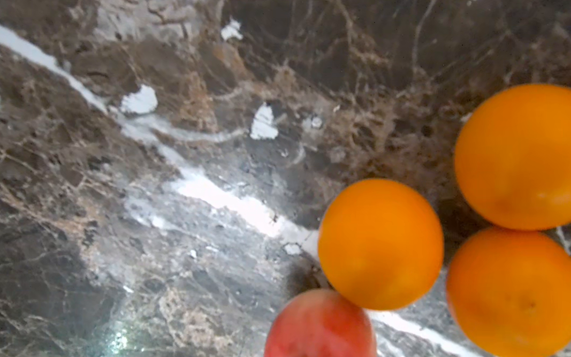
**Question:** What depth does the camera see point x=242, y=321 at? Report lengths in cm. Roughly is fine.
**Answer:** 13 cm

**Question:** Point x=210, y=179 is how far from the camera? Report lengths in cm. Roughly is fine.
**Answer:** 12 cm

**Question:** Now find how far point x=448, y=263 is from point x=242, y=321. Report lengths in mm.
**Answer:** 76 mm

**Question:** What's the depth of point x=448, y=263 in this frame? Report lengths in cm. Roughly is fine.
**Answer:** 11 cm

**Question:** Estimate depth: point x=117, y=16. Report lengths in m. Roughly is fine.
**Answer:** 0.11 m

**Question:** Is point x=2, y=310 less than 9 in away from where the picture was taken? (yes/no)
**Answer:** yes

